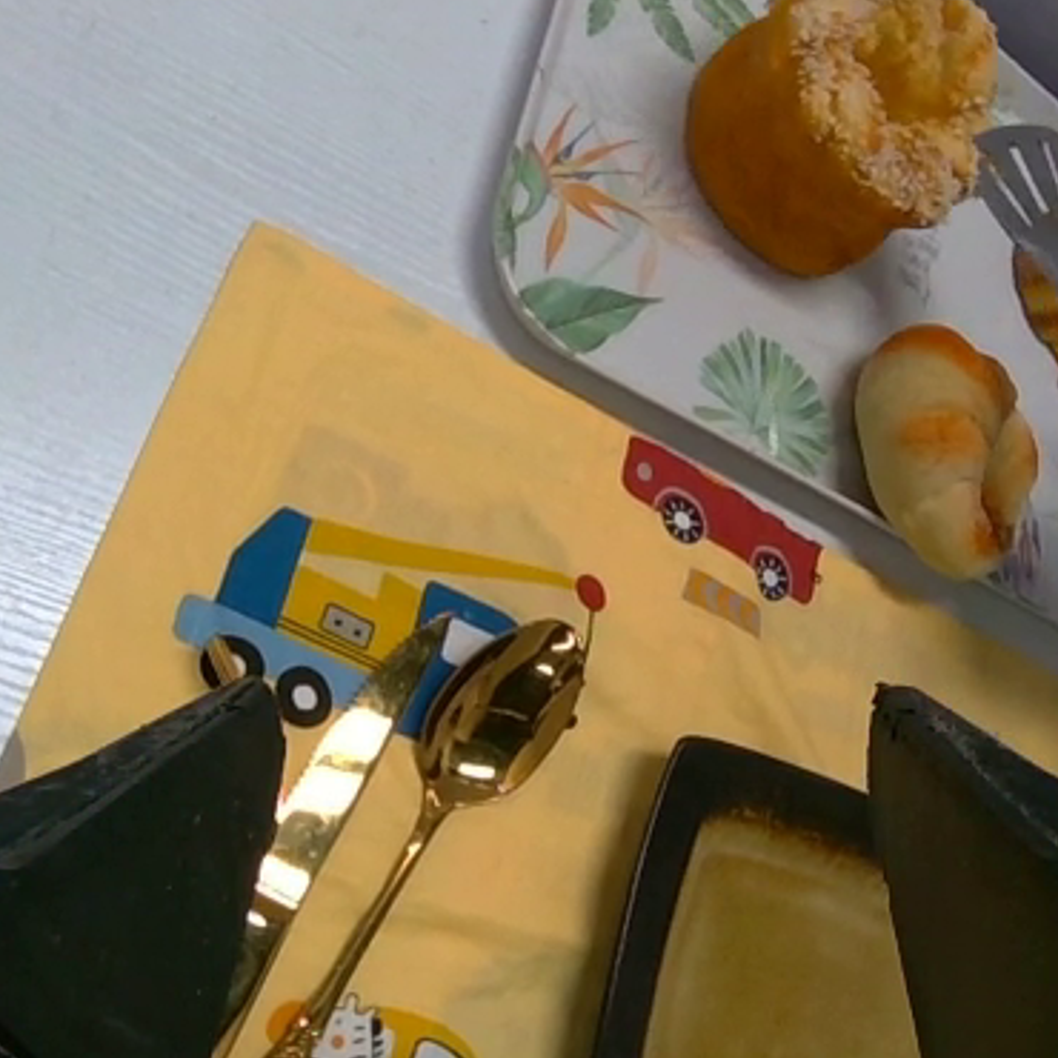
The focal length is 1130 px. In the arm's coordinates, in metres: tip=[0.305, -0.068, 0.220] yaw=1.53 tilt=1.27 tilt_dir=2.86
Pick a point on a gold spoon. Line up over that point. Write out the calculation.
Gold spoon: pixel (496, 710)
Spot straight below the gripper: (162, 821)
Offset right in the image ≈ 0.084 m
Offset up in the image ≈ 0.035 m
Image right, in the arm's axes = (cos(yaw), sin(yaw)) = (cos(1.53), sin(1.53)) = (0.041, 0.999)
Image up, in the arm's axes = (-sin(yaw), cos(yaw)) = (-0.999, 0.041)
Move = offset right × image right + offset up × image up = 0.084 × (0.041, 0.999) + 0.035 × (-0.999, 0.041) = (-0.032, 0.085) m
Goal = tip + move = (0.305, -0.068) + (-0.032, 0.085) = (0.273, 0.017) m
Distance to move = √((-0.032)² + 0.085²) = 0.091 m
Lined up already (within 0.02 m)? 0.091 ≥ 0.02, so no
